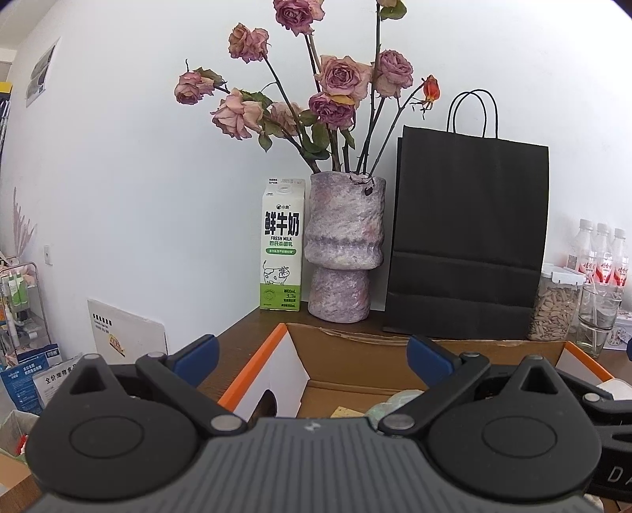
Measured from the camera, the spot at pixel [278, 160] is 57.6 cm away.
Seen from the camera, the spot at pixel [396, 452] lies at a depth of 4.8 cm.
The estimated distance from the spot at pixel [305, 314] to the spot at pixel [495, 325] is 32.5 cm.
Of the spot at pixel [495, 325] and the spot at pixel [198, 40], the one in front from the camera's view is the spot at pixel [495, 325].
